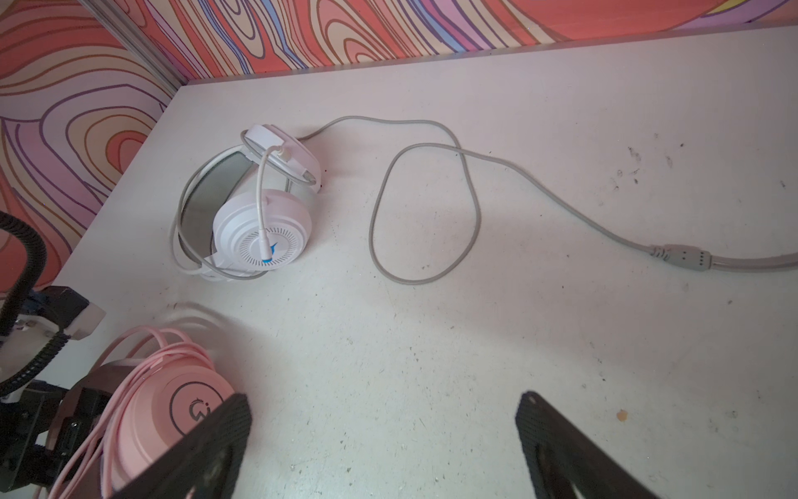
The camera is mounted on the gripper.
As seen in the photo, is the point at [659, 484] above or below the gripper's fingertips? In the photo, the point at [659, 484] is below the gripper's fingertips.
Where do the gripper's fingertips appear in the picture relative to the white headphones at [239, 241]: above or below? In the picture, the gripper's fingertips are below the white headphones at [239, 241].
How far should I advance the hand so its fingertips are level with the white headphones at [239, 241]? 184 millimeters from the fingertips.
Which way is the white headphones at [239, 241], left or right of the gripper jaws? It's left for the white headphones at [239, 241].
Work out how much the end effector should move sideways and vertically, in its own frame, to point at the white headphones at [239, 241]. Move 136 millimeters left and 29 millimeters down.
